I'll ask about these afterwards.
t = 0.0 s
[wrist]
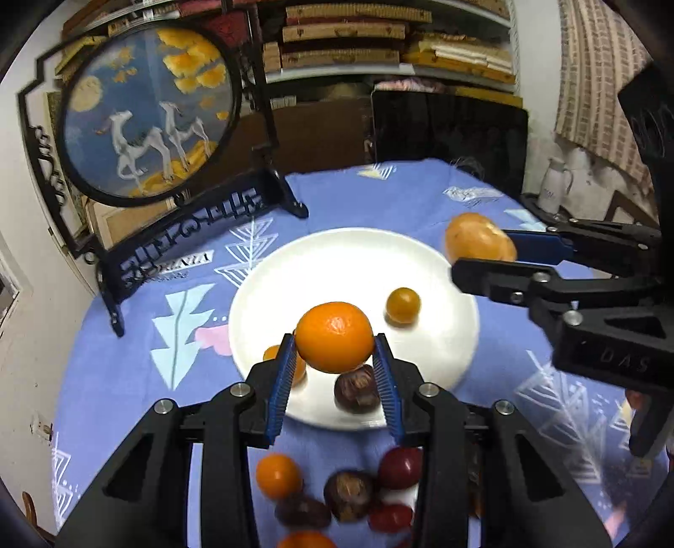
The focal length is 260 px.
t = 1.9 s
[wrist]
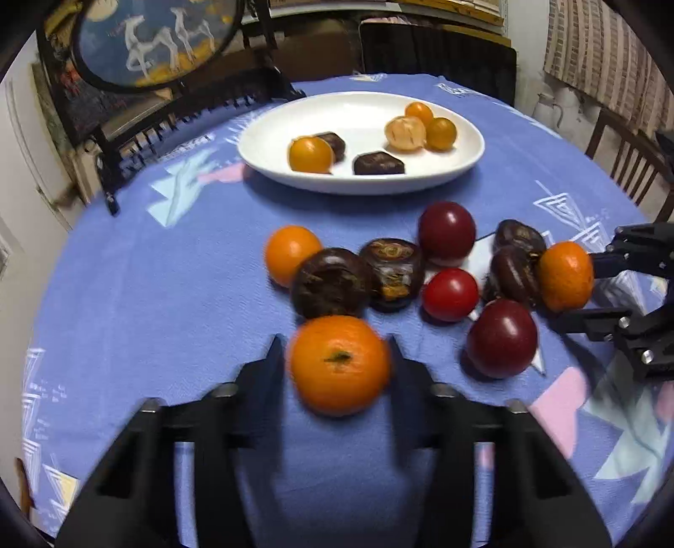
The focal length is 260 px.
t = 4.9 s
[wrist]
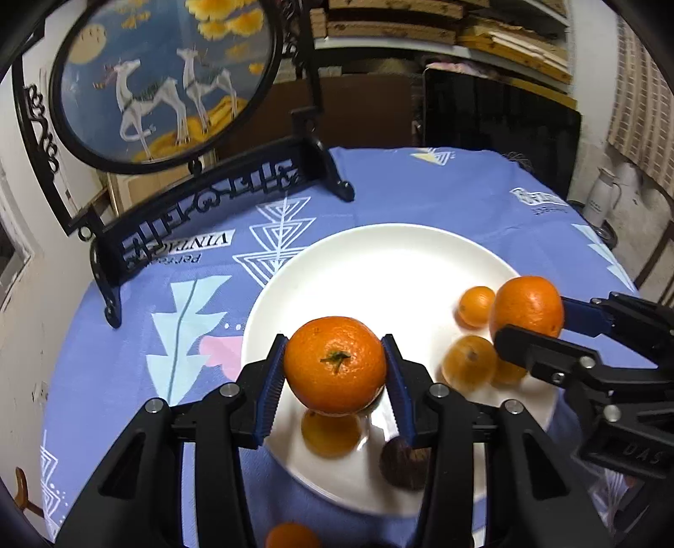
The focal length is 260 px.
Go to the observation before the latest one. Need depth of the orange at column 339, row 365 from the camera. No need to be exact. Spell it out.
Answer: nine centimetres
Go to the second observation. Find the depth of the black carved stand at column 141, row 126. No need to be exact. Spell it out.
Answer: twenty-seven centimetres
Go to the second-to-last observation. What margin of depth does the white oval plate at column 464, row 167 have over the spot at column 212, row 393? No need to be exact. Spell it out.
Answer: nine centimetres
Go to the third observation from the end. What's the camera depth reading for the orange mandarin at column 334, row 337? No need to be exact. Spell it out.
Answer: eleven centimetres
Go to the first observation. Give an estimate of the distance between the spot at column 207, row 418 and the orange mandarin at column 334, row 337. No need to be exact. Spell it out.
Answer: six centimetres
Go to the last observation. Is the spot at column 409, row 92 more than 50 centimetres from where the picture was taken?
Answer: yep
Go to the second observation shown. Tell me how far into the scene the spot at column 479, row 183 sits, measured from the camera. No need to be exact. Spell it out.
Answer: twenty-one centimetres
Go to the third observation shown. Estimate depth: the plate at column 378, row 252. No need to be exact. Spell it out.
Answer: twenty-six centimetres
